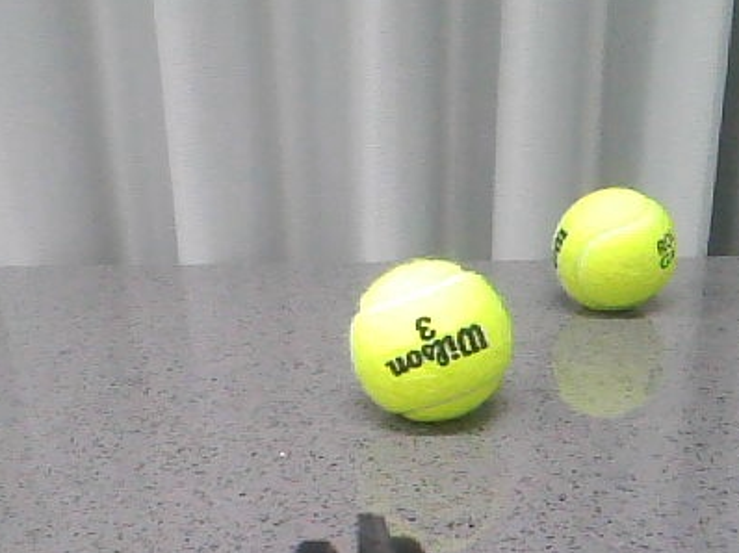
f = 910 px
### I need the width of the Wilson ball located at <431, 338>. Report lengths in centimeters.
7.0 centimeters

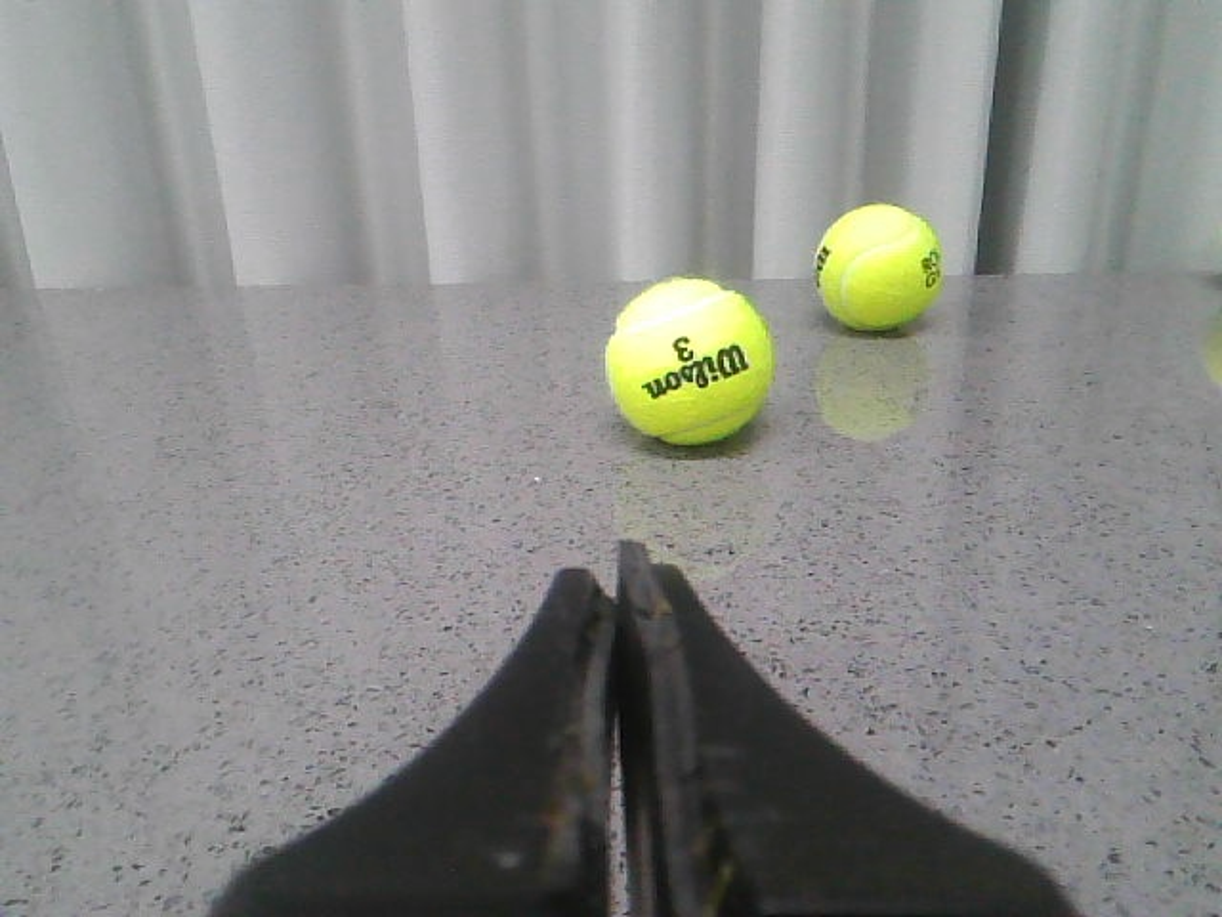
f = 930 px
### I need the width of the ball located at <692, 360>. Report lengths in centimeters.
7.0 centimeters

